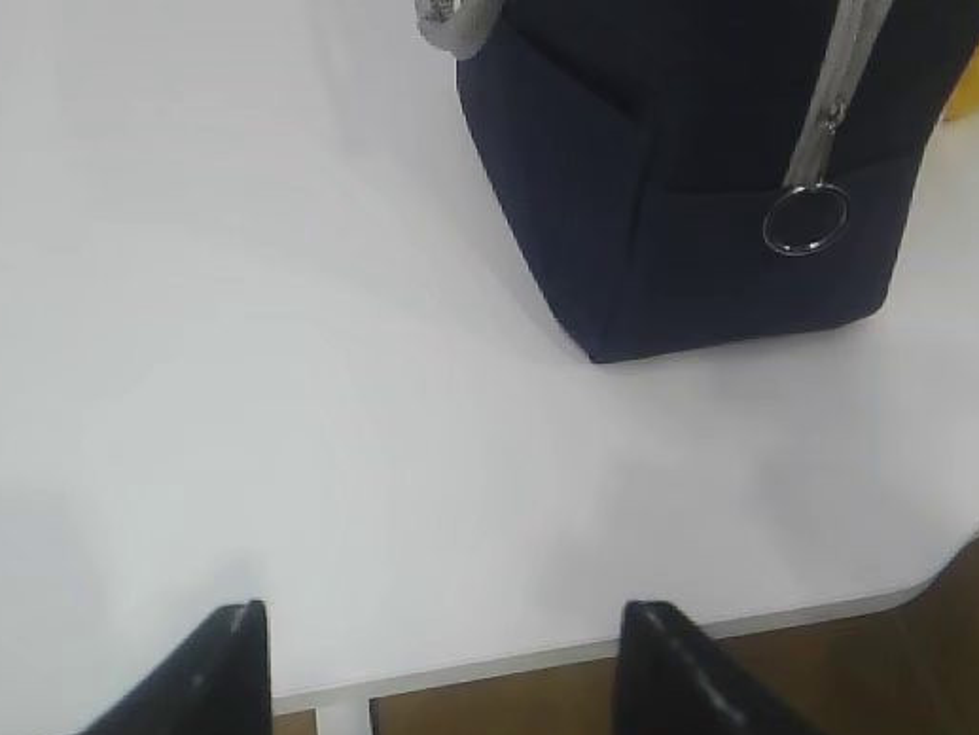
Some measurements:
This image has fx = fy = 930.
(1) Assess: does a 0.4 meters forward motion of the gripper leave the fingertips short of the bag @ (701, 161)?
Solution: No
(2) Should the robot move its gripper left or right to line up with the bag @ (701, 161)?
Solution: right
